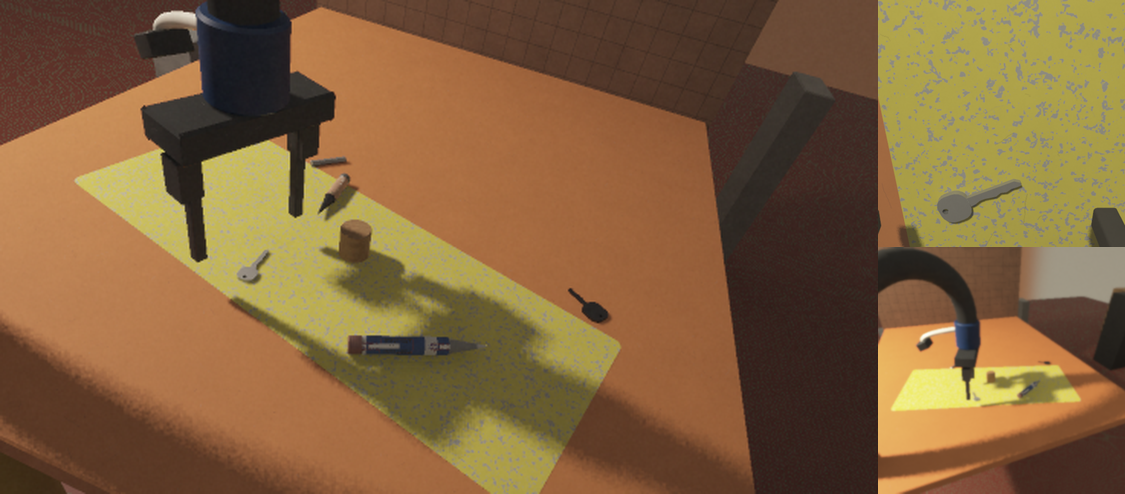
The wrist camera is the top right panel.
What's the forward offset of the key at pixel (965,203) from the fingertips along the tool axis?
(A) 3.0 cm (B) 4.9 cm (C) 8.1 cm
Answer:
A
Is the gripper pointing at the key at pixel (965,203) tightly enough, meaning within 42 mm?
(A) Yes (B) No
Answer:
A
